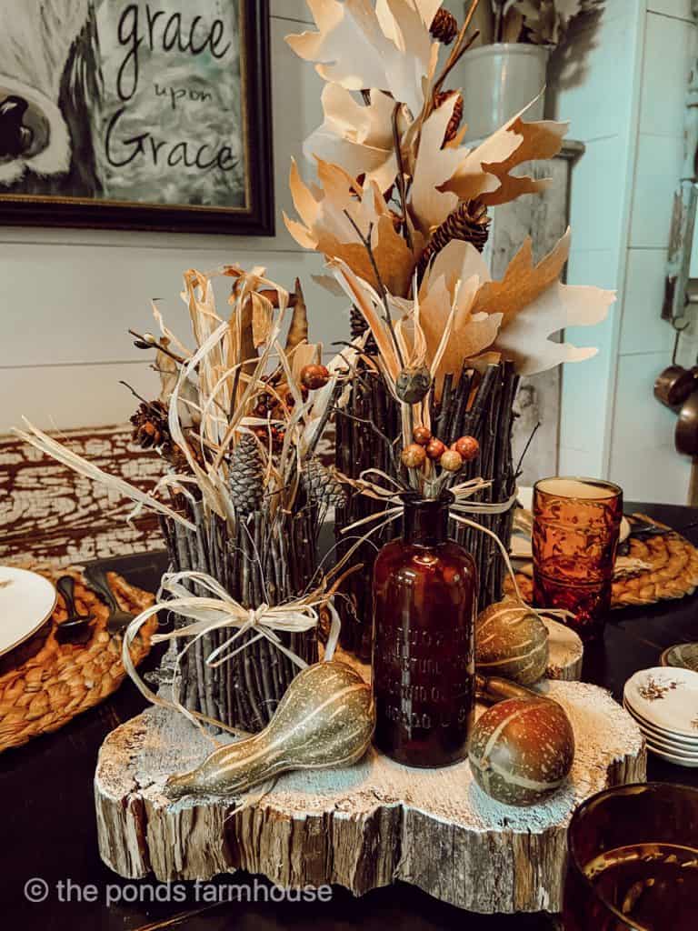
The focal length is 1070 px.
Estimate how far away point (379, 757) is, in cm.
80.0
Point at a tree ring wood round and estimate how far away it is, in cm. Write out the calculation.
Position in the image: (359, 815)
Edge pixels: (99, 819), (643, 778)
Size in pixels = sqrt((643 - 99)**2 + (819 - 778)**2) = 546 px
Actual size ~ 38.1 cm
Distance = focal length * actual size / size in pixels = 1070 * 38.1 / 546 = 74.7 cm
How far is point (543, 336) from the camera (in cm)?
86.4
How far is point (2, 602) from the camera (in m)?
1.101
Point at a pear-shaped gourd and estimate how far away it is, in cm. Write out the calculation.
Position in the image: (294, 735)
Edge pixels: (170, 796), (370, 692)
Size in pixels = sqrt((370 - 170)**2 + (796 - 692)**2) = 225 px
Actual size ~ 16.0 cm
Distance = focal length * actual size / size in pixels = 1070 * 16.0 / 225 = 76.1 cm
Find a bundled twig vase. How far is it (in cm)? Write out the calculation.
Position in the image: (237, 489)
Edge pixels: (230, 265), (244, 727)
Size in pixels = sqrt((244 - 230)**2 + (727 - 265)**2) = 462 px
Actual size ~ 34.5 cm
Distance = focal length * actual size / size in pixels = 1070 * 34.5 / 462 = 79.9 cm
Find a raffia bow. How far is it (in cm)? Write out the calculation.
Position in the image: (224, 619)
Edge pixels: (122, 645), (336, 612)
Size in pixels = sqrt((336 - 122)**2 + (645 - 612)**2) = 217 px
Actual size ~ 15.7 cm
Distance = focal length * actual size / size in pixels = 1070 * 15.7 / 217 = 77.4 cm
